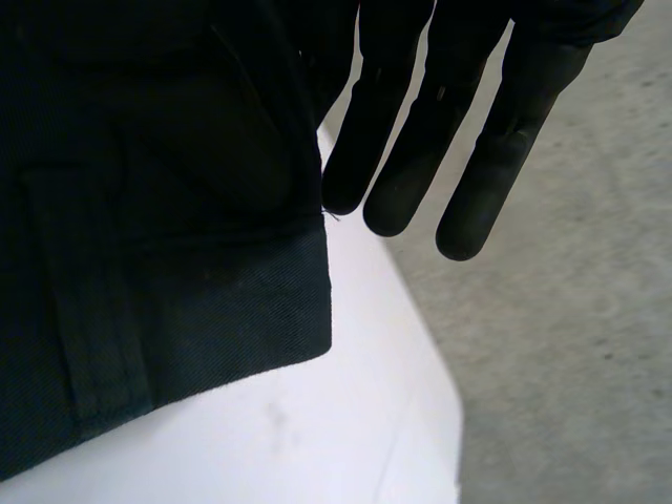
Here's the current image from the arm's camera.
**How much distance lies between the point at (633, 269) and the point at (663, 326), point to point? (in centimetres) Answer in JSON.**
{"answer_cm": 8.2}

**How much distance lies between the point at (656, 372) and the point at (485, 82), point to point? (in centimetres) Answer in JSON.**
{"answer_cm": 43.8}

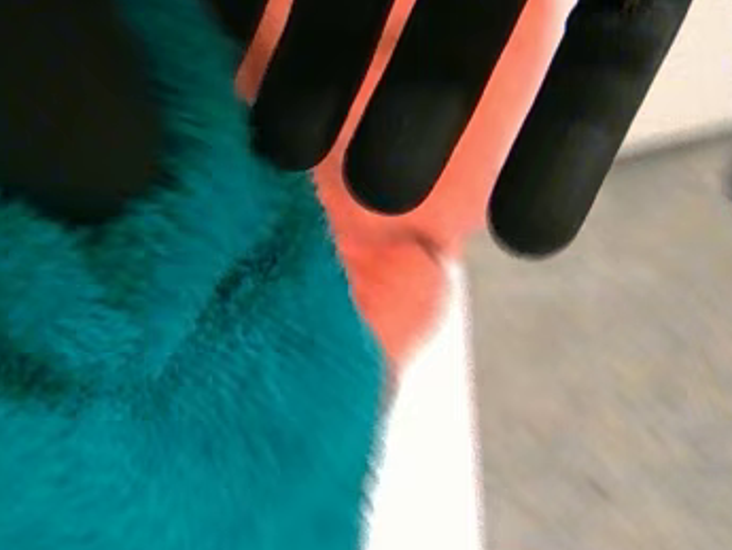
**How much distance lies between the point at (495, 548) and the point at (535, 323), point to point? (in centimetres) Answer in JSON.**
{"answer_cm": 22.3}

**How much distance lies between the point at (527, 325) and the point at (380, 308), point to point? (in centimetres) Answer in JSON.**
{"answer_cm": 42.5}

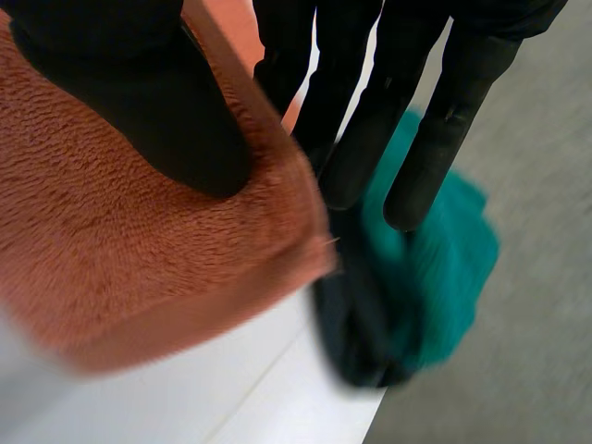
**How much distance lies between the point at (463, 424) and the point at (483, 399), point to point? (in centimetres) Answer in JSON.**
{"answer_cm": 10.2}

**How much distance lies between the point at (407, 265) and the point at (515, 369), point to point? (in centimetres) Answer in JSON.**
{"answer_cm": 66.6}

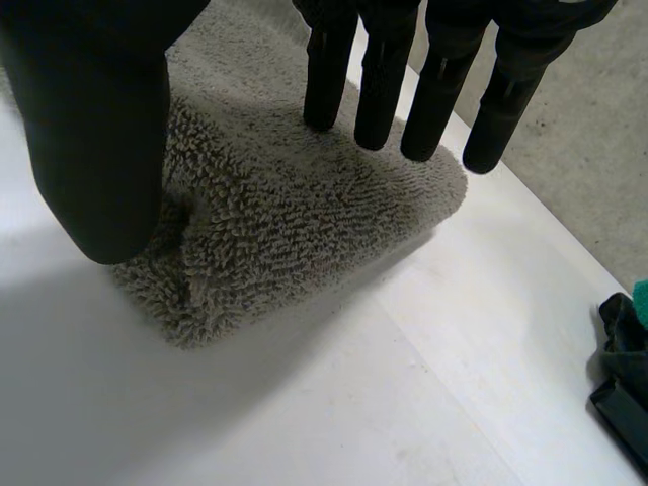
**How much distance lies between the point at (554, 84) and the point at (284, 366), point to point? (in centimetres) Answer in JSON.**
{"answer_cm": 63.4}

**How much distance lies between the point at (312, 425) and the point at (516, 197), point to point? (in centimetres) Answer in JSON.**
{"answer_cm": 49.4}

